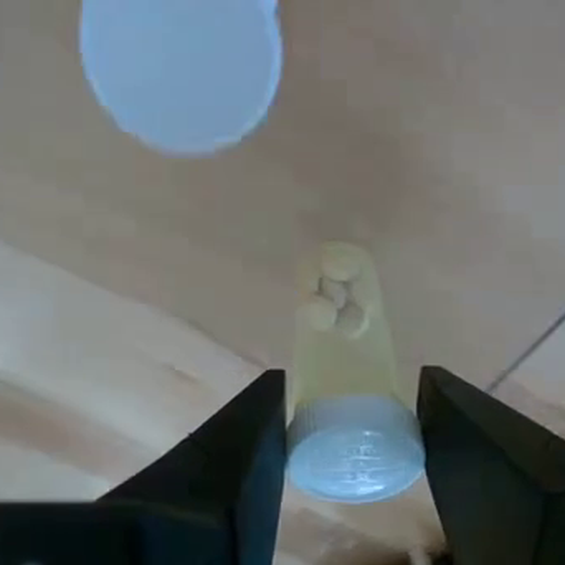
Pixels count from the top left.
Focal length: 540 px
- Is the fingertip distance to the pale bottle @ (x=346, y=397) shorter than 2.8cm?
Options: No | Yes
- Yes
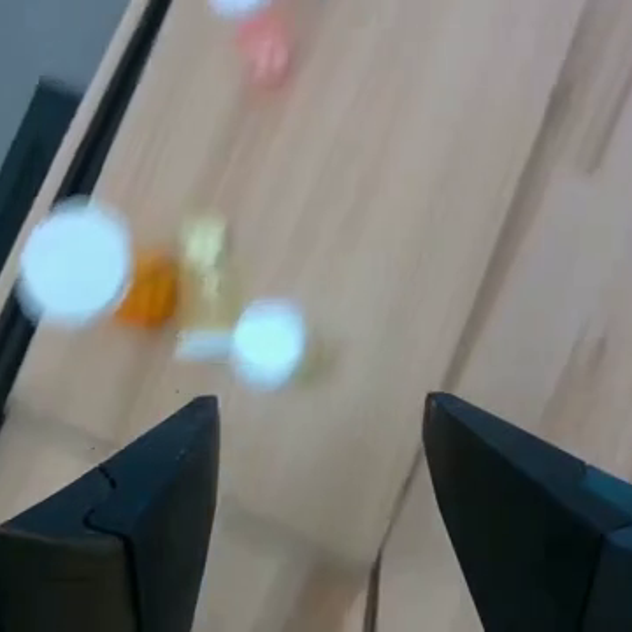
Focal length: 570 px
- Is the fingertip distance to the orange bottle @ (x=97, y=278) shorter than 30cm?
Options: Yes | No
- Yes
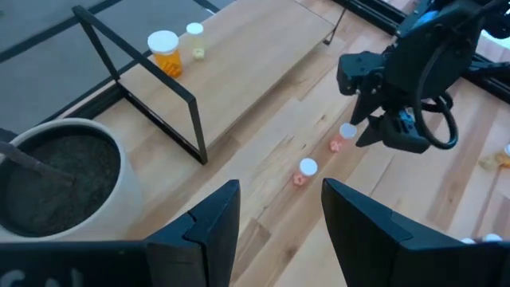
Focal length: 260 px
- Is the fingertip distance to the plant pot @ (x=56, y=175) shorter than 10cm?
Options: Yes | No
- No
